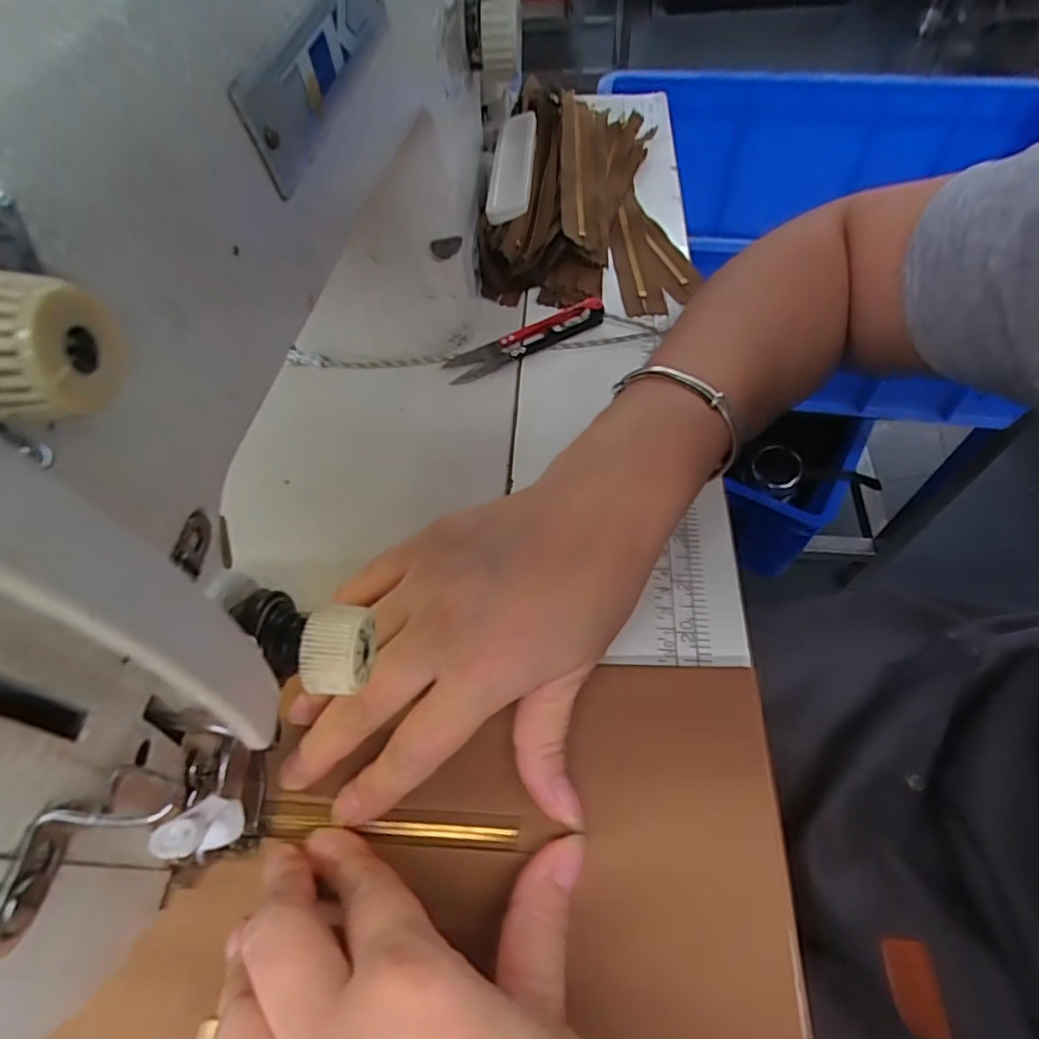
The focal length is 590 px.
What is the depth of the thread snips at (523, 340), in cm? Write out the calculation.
Opposite edges: (446, 368), (601, 300)
Actual size ~ 10.4 cm
Apparent size = sqrt((601 - 446)**2 + (368 - 300)**2) = 169 px
Distance = focal length * actual size / apparent size = 590 * 10.4 / 169 = 36.3 cm
